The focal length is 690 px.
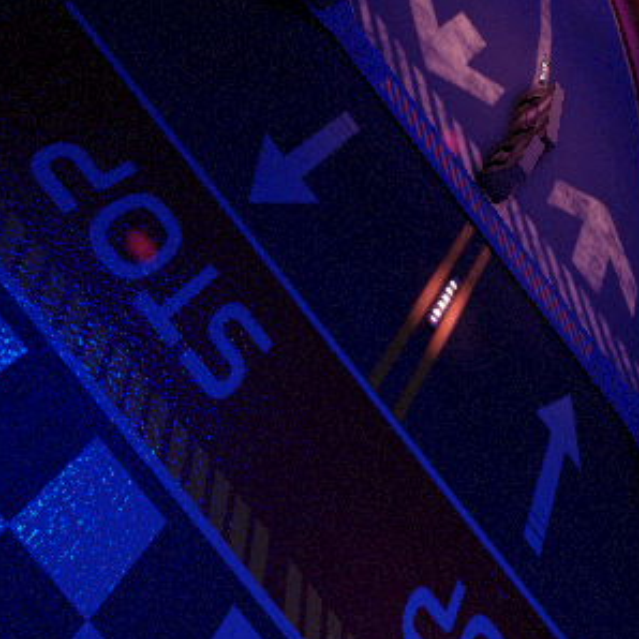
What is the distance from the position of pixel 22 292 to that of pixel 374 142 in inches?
237

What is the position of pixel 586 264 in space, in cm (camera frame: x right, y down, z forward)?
(534, -120, 1376)

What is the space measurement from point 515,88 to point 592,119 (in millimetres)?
3983

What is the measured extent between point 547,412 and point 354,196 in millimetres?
4439

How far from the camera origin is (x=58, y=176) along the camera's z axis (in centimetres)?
640

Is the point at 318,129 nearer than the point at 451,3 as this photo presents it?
Yes

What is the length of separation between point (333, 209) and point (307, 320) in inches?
70.9

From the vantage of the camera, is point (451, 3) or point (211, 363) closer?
point (211, 363)

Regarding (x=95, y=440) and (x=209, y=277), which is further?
(x=209, y=277)

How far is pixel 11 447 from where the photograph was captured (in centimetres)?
547

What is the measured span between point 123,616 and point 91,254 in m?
2.95

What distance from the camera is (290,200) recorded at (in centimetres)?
849

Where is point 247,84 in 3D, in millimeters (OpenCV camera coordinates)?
(-956, -3149, 8679)

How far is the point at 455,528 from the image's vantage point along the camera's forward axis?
8516 millimetres

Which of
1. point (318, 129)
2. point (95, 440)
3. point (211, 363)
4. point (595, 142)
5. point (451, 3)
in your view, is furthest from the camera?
point (595, 142)

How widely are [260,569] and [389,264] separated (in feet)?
14.1

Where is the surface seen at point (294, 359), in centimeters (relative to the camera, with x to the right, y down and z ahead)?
(-27, 35, 768)

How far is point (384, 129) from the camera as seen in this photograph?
10.5 meters

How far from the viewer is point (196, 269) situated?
7.16 m

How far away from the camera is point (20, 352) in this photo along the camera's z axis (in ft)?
18.7

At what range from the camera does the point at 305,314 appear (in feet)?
26.3

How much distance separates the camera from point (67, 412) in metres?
5.83

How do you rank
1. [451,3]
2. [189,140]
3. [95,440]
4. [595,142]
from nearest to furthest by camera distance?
1. [95,440]
2. [189,140]
3. [451,3]
4. [595,142]
